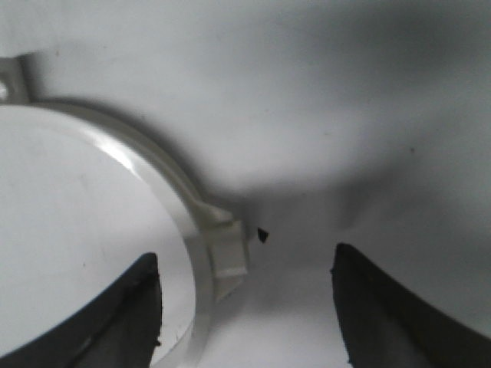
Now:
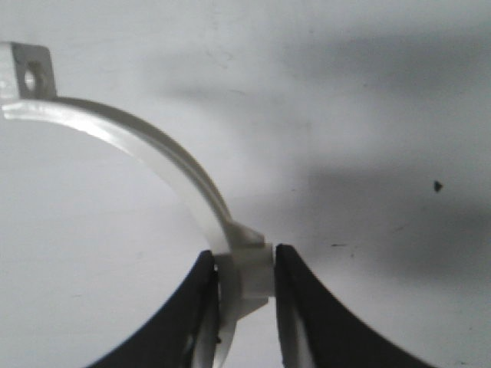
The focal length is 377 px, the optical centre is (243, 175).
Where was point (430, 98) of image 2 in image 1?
[235, 126]
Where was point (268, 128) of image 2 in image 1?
[43, 189]
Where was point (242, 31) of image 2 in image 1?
out of view
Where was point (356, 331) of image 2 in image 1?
on the gripper
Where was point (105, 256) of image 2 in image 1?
out of view
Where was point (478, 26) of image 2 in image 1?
[273, 26]
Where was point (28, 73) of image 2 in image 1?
moved
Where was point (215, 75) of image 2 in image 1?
out of view
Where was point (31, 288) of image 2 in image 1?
out of view
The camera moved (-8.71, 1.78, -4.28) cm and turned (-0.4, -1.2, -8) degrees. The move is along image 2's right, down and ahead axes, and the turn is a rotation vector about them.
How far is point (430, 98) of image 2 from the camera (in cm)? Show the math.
Same point in image 1: (235, 126)
Lens distortion: small
Corrected for the turn = (235, 126) rotated by (0.4, 1.2, 8) degrees = (250, 123)
Parallax in x = 250 - 430 = -180 px
Pixels from centre = 250 - 243 = 7 px
Depth = (focal length * move right - pixels from centre * move ahead) / parallax = (377 * (-8.71) - 7 * (-4.28)) / (-180) = (-3283.67 - (-29.96)) / (-180) = -3253.71 / (-180) = 18.1 cm
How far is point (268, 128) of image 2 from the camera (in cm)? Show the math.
Same point in image 1: (43, 189)
Lens distortion: small
Corrected for the turn = (43, 189) rotated by (0.4, 1.2, 8) degrees = (53, 159)
Parallax in x = 53 - 268 = -215 px
Pixels from centre = 53 - 243 = -190 px
Depth = (focal length * move right - pixels from centre * move ahead) / parallax = (377 * (-8.71) - (-190) * (-4.28)) / (-215) = (-3283.67 - 813.2) / (-215) = -4096.87 / (-215) = 19.1 cm
